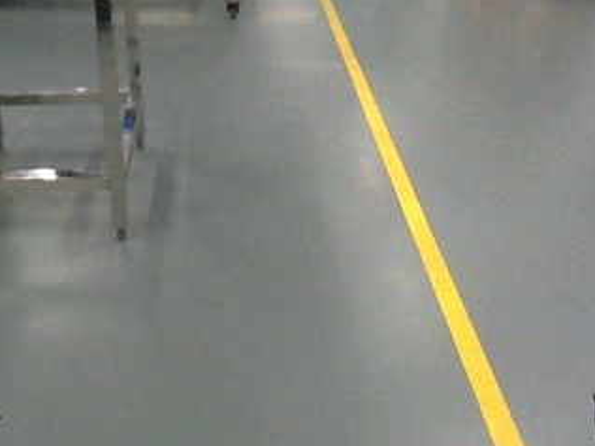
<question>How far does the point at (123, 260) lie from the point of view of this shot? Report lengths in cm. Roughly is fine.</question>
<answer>190 centimetres.</answer>
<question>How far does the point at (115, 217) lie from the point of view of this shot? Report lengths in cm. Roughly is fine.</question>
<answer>195 centimetres.</answer>
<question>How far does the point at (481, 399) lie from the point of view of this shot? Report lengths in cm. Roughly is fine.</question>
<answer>155 centimetres.</answer>
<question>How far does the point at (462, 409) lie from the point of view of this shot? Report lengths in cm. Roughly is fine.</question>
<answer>152 centimetres.</answer>
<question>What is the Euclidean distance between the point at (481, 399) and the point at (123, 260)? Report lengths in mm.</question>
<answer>915 millimetres.</answer>
